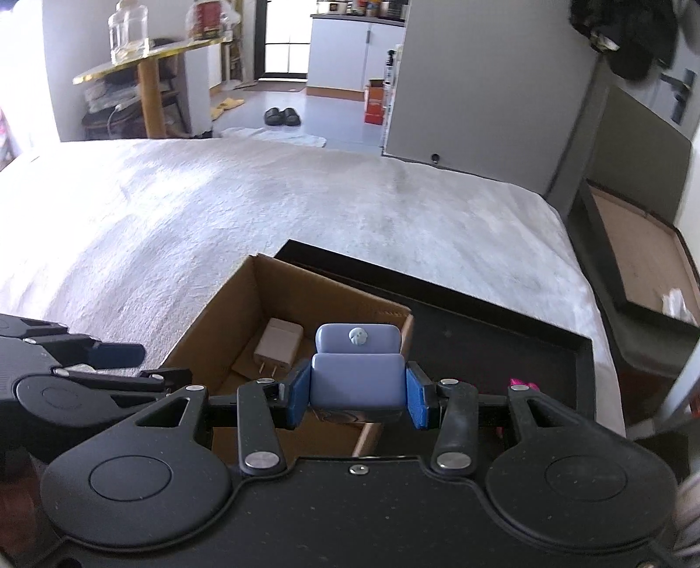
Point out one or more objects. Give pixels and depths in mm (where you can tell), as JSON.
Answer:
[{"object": "white charger", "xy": [280, 343], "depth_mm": 300}, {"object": "black tray", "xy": [481, 332], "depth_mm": 368}, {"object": "lavender toy chair", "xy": [356, 379], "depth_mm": 124}, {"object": "open cardboard box", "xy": [209, 323], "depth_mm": 241}, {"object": "glass jar", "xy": [127, 30]}]

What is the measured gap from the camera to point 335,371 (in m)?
0.13

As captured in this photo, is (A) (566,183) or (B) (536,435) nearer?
(B) (536,435)

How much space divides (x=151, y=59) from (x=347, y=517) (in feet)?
3.36

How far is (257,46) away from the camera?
2.39 metres

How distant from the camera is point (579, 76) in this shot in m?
1.01

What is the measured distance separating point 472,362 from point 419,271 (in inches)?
6.09

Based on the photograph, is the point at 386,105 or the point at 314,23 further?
the point at 314,23

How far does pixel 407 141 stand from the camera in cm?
150.1

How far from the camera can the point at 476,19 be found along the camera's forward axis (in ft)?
3.19

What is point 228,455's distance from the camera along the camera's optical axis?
0.23m

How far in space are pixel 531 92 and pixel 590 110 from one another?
0.31m

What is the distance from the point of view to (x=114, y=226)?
0.44m

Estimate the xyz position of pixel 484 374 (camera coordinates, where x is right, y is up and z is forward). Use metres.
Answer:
(0.138, -0.095, 0.332)

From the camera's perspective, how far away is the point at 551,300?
1.403 ft

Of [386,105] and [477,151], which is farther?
[386,105]

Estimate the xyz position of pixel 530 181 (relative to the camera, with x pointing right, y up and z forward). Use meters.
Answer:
(0.908, 0.565, 1.503)

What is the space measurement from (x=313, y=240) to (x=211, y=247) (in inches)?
5.84
